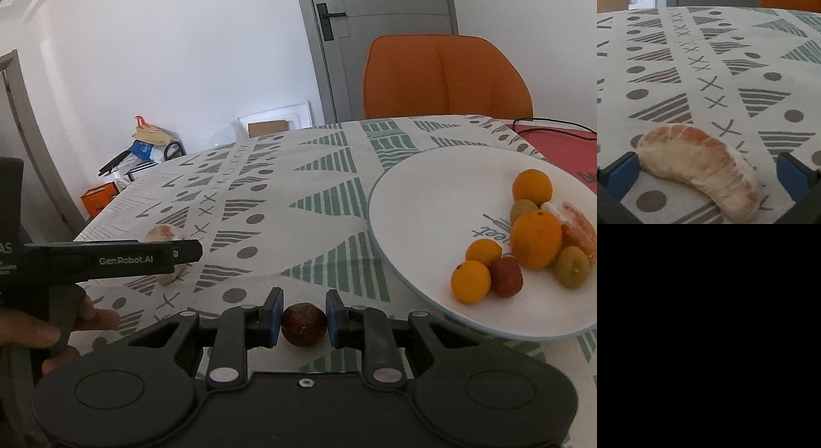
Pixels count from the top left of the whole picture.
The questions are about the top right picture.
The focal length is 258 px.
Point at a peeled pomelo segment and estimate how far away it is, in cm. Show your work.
Position in the image: (701, 168)
Endpoints: (692, 188), (719, 140)
Size in pixels = √((719 − 692)² + (188 − 140)²) = 55 px
Real size ≈ 3.4 cm
Distance from the camera = focal length × real size / size in pixels = 258 × 3.4 / 55 = 15.9 cm
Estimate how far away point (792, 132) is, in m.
0.199
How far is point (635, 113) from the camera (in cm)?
19.6
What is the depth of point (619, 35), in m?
0.310
